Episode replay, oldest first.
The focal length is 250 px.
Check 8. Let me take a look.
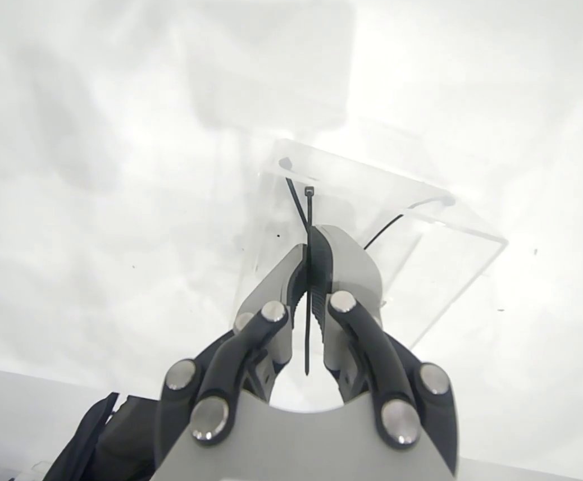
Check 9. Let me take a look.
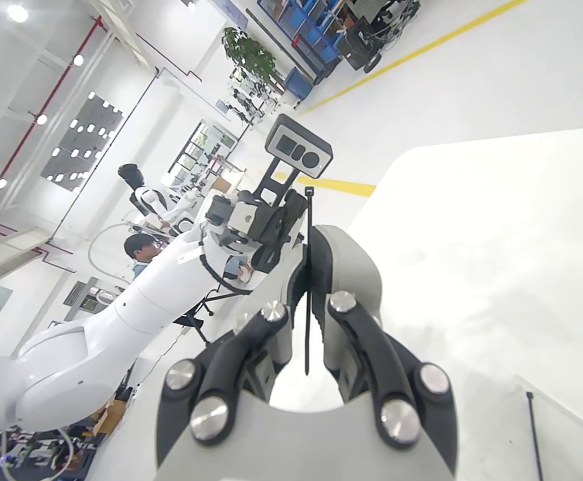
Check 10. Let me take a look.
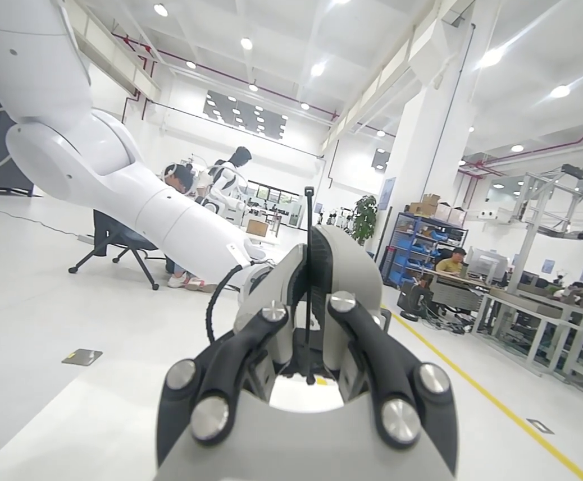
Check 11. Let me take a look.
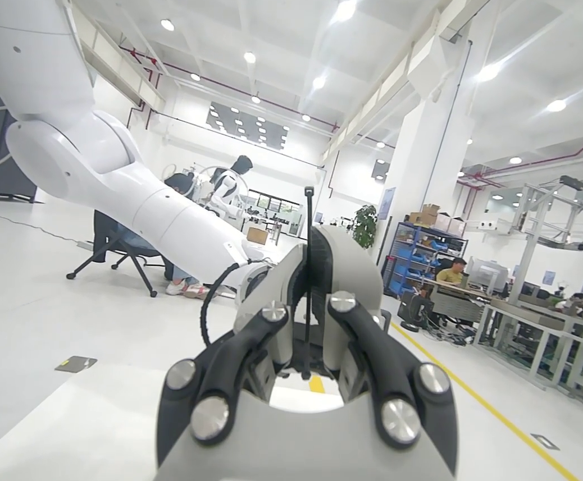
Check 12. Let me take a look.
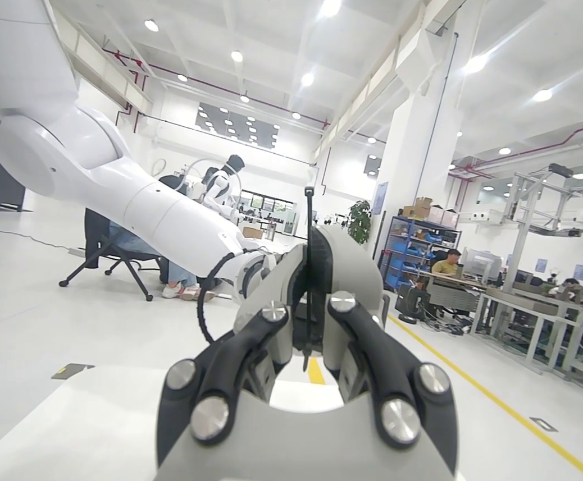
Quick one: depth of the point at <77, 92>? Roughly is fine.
About 348 mm.

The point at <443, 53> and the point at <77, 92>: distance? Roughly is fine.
6204 mm or so.

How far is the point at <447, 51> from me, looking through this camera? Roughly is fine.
It's roughly 4518 mm from the lens.

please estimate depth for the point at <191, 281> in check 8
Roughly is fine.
Roughly 172 mm.

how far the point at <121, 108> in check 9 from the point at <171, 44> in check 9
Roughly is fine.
Estimated: 1818 mm.

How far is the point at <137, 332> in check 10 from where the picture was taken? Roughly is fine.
The depth is 1665 mm.

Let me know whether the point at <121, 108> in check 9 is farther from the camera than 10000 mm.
No

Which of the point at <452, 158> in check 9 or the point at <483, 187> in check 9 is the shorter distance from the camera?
Going with the point at <483, 187> in check 9.

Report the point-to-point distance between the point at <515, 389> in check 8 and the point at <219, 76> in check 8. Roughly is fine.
Approximately 311 mm.

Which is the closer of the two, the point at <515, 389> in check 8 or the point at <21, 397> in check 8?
The point at <515, 389> in check 8 is closer to the camera.

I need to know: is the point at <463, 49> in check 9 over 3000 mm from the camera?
No

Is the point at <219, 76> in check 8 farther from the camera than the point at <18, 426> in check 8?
No

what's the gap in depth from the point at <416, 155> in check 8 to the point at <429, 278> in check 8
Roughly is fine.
By about 36 mm.

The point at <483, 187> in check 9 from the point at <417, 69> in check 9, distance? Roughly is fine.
Best guess: 2446 mm.

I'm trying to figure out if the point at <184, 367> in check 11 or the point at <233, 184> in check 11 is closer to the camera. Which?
It looks like the point at <184, 367> in check 11 is nearer.

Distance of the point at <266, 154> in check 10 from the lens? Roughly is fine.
Maybe 7212 mm.

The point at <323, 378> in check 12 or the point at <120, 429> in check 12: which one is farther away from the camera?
The point at <323, 378> in check 12 sits farther back.

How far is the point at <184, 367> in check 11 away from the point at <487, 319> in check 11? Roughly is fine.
Close to 4540 mm.

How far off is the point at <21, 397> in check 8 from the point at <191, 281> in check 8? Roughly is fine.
Straight line: 2763 mm.

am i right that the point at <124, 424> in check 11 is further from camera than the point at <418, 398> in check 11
Yes

